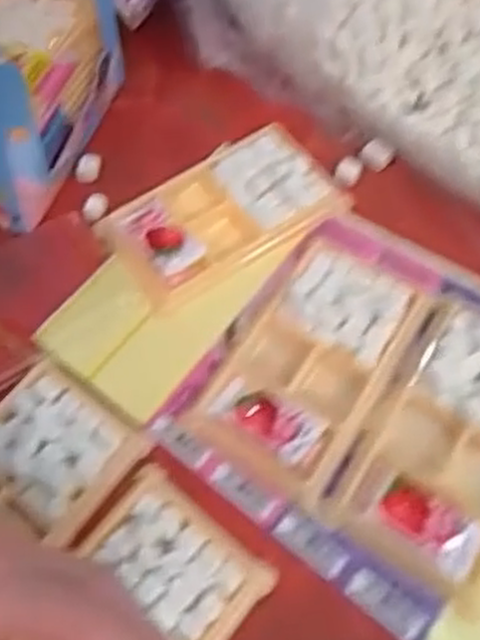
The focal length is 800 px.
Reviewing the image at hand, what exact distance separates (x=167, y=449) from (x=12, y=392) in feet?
0.290

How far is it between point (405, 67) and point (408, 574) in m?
0.314

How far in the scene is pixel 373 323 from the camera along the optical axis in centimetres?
44.5

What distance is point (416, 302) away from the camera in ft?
1.475

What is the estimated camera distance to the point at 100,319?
460 millimetres

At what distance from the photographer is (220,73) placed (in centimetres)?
54.6

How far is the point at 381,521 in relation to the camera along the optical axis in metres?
0.404

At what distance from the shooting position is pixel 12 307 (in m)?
0.467

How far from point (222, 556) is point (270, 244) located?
176mm

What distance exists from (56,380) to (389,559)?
18.9cm

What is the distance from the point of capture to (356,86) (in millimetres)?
497

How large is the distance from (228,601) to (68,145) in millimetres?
283

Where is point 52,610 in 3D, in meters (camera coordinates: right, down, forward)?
(-0.064, 0.095, 0.286)

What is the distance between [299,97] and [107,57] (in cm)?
13.4

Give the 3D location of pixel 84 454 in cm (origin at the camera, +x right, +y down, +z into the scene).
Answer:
(-8.0, 6.6, 42.2)

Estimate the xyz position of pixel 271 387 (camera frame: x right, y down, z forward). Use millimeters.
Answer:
(16, 33, 436)

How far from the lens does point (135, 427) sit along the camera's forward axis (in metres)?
0.433

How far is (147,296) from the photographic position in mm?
462
